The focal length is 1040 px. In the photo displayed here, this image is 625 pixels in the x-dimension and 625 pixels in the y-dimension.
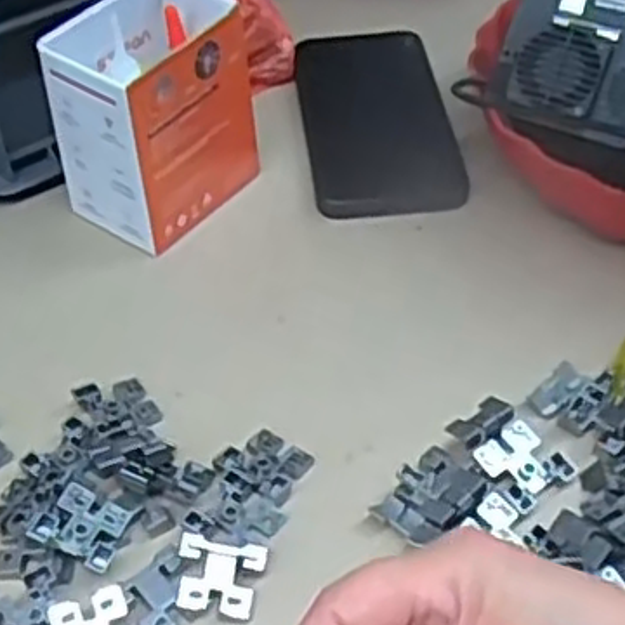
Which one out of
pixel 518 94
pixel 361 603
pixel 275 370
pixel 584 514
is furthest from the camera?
pixel 518 94

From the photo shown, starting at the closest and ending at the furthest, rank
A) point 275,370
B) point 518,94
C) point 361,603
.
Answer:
point 361,603 → point 275,370 → point 518,94

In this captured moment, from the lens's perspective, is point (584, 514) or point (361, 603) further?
point (584, 514)

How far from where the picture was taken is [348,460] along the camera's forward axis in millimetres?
430

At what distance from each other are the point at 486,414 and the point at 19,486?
0.193 metres

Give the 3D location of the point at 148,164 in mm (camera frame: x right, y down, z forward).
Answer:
(-78, -71, 494)

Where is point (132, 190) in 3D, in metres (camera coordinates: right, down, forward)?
(-0.088, -0.060, 0.506)

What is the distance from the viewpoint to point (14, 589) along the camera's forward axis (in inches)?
15.01

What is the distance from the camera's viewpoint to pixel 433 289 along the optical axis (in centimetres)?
51.6

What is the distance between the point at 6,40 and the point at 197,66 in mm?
100

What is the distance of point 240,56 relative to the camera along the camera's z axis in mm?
518

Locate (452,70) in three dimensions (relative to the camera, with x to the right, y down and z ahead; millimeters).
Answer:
(97, -169, 744)

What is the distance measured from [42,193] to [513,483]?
0.983 feet

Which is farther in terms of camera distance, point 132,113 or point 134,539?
point 132,113

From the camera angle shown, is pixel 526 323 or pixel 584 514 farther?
pixel 526 323

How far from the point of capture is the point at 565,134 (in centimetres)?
50.6

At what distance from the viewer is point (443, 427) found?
1.432 feet

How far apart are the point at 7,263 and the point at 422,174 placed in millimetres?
223

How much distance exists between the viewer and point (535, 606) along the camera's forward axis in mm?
265

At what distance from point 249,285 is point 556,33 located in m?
0.193

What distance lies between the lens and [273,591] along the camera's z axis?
38.2cm

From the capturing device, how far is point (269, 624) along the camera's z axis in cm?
37.7

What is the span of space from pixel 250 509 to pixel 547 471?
4.65 inches
